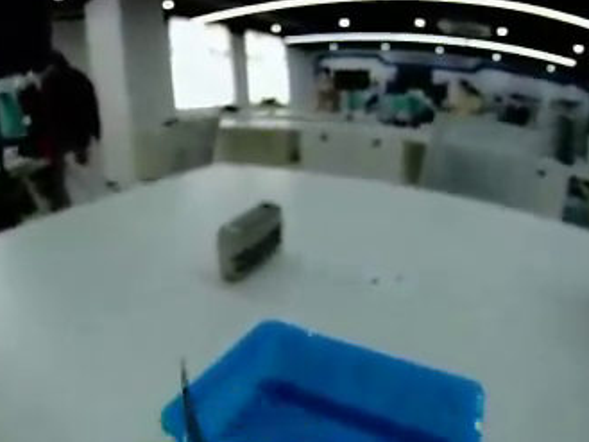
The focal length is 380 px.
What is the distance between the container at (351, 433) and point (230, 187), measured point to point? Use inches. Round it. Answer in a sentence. It comes to 29 inches.
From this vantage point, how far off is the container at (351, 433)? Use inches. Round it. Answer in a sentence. It's 9 inches away.
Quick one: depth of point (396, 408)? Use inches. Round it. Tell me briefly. Maybe 9 inches.
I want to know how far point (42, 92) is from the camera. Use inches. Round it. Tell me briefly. Estimated at 79 inches.
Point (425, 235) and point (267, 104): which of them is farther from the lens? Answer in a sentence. Point (267, 104), it's more distant.
